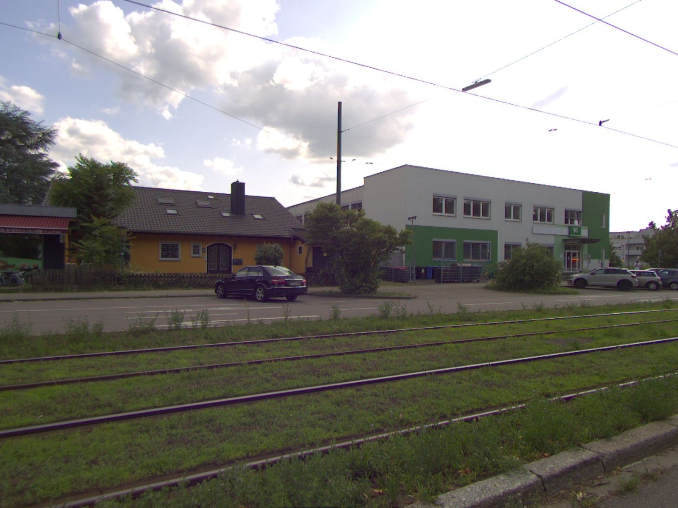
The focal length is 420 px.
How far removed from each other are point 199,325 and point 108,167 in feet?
66.2

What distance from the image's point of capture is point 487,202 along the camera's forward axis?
40.4m

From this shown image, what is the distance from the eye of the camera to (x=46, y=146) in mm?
46785

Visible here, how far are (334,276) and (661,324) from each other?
1414 cm

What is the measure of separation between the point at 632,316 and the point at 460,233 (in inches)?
1055

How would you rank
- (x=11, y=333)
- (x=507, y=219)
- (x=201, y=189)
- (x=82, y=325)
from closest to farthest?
(x=11, y=333) → (x=82, y=325) → (x=201, y=189) → (x=507, y=219)

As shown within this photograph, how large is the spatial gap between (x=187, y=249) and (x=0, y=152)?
28.1 m

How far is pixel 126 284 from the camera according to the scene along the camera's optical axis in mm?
20329

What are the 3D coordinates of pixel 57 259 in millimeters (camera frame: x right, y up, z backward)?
(-15969, -297, -22866)

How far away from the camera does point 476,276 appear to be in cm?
3388

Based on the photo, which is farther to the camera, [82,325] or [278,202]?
[278,202]

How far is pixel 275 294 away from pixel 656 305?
14.3 metres

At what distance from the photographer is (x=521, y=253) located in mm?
26413

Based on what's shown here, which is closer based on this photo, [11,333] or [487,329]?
[11,333]

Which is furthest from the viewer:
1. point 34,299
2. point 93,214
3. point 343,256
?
point 93,214

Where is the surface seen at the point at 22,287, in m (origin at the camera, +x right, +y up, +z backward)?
(-14.41, -1.45, -18.22)

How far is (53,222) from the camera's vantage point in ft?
69.7

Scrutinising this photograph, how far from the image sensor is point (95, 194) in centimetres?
2252

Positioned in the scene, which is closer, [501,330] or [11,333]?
[11,333]

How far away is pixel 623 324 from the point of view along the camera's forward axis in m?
10.3

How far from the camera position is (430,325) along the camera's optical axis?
31.7ft

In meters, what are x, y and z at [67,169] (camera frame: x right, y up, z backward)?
(-14.80, 4.44, -22.02)

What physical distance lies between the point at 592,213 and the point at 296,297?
144ft
